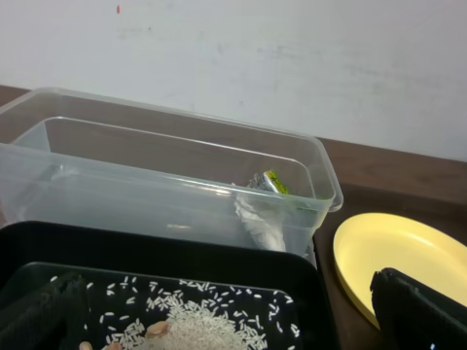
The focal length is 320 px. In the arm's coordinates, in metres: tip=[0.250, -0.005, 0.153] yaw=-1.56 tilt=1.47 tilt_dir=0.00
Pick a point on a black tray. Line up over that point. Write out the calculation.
Black tray: at (34, 251)
Where the gripper would land: below the image
Error right in the image ≈ -0.142 m
Error up in the image ≈ 0.131 m
Image right, in the arm's axes = (cos(yaw), sin(yaw)) = (cos(-1.56), sin(-1.56)) = (0.011, -1.000)
Image up, in the arm's axes = (-sin(yaw), cos(yaw)) = (1.000, 0.011)
Move = error right × image right + error up × image up = -0.142 × (0.011, -1.000) + 0.131 × (1.000, 0.011) = (0.129, 0.143) m
Target = tip + move = (0.250, -0.005) + (0.129, 0.143) = (0.379, 0.138) m
Distance to move = √(0.129² + 0.143²) = 0.193 m
Lined up to begin with (within 0.02 m)? 0.193 ≥ 0.02, so no
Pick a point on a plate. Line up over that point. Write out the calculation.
Plate: at (382, 241)
Where the gripper would land: below the image
Error right in the image ≈ 0.214 m
Error up in the image ≈ 0.215 m
Image right, in the arm's axes = (cos(yaw), sin(yaw)) = (cos(-1.56), sin(-1.56)) = (0.011, -1.000)
Image up, in the arm's axes = (-sin(yaw), cos(yaw)) = (1.000, 0.011)
Move = error right × image right + error up × image up = 0.214 × (0.011, -1.000) + 0.215 × (1.000, 0.011) = (0.217, -0.212) m
Target = tip + move = (0.250, -0.005) + (0.217, -0.212) = (0.467, -0.217) m
Distance to move = √(0.217² + (-0.212)²) = 0.303 m
Lined up to begin with (within 0.02 m)? 0.303 ≥ 0.02, so no
